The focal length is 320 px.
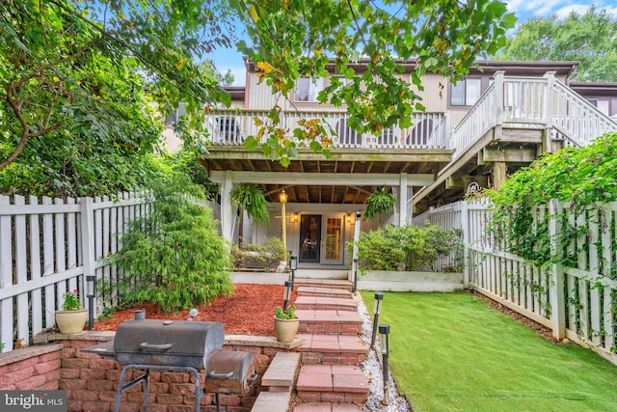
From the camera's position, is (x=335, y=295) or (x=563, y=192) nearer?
(x=563, y=192)

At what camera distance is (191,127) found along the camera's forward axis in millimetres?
3576

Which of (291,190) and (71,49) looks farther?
(291,190)

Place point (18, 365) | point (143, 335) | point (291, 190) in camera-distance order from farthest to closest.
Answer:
1. point (291, 190)
2. point (18, 365)
3. point (143, 335)

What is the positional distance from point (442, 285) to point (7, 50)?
7.20 m

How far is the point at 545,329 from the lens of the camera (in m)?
4.16

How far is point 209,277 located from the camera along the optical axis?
441 cm

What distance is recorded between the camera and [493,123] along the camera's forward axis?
20.3 feet

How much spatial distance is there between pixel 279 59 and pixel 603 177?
3.22 m

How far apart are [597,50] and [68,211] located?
27.4 m

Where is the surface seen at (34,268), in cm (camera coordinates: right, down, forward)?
(-271, 62, 320)

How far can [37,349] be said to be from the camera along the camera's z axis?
3.04 meters

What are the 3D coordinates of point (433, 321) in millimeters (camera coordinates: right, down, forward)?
(1797, 1665, 4656)

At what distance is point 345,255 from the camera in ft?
35.3

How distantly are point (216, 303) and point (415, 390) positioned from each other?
2893 mm

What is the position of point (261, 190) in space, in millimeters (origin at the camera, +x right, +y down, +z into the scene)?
(-1142, -377, 7902)

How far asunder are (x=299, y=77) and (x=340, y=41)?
0.56 m

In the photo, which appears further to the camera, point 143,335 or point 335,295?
point 335,295

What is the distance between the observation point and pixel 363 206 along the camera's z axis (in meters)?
10.6

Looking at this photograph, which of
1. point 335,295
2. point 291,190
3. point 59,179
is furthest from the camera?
point 291,190

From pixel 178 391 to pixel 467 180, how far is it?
26.8 ft

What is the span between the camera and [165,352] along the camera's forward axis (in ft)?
7.02

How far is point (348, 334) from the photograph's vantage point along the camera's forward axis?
3.97m
